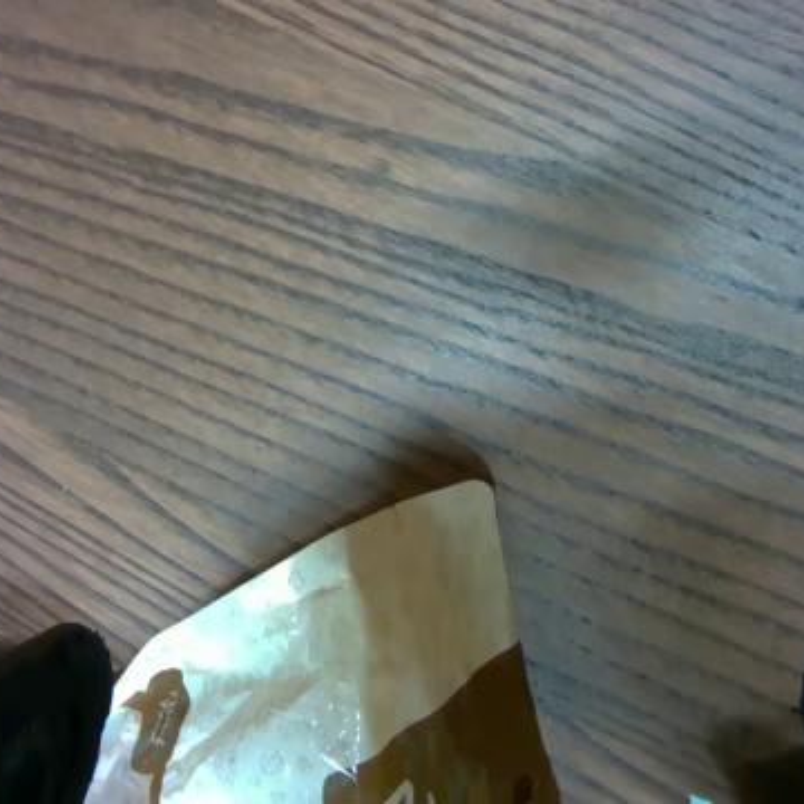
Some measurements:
Give the lateral move that would center the gripper on the packet. Tell me briefly.
Answer: From here, 2.5 cm to the left.
Would you say the brown printed label located at 463,758 is less than 10 cm from the gripper's fingertips?
Answer: yes
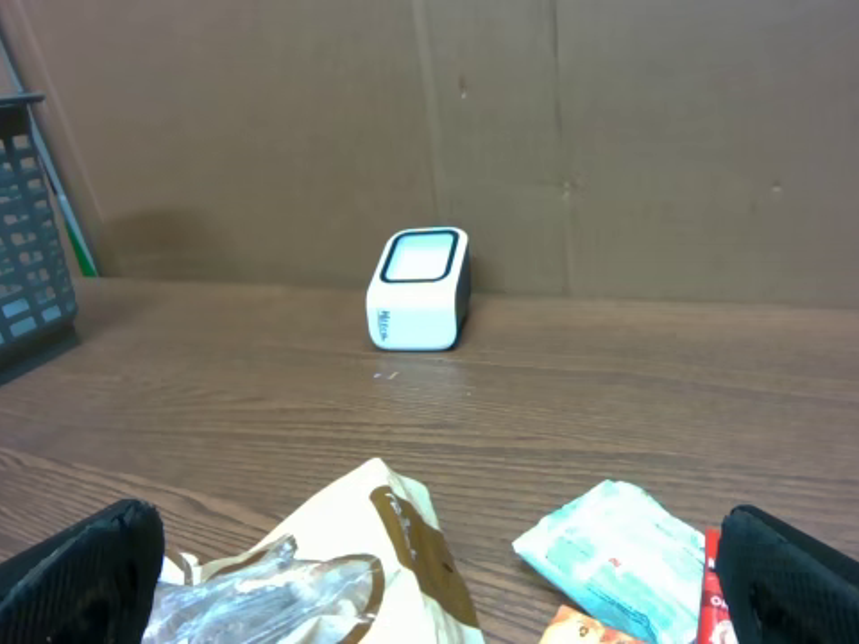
Give the lateral move that would center the gripper on the packet located at 612,548. Tell me briefly.
Answer: From here, 8.5 cm to the right.
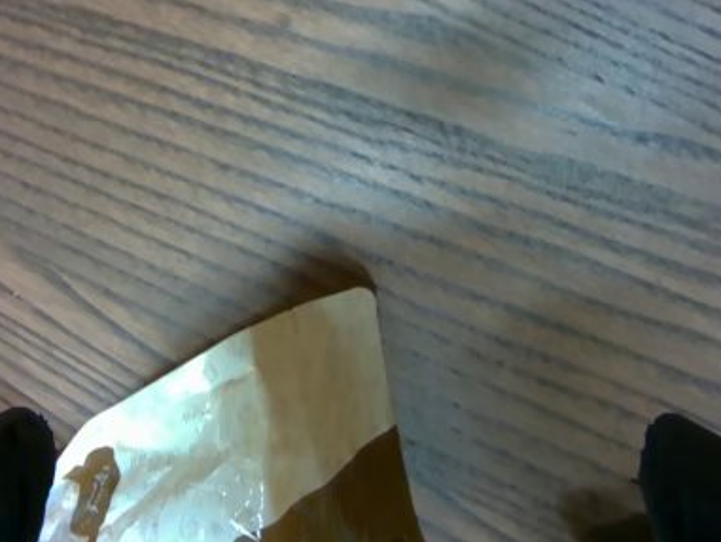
Give the lateral move that would center the gripper on the packet located at 235,467. Tell me briefly.
Answer: From here, 2.7 cm to the left.
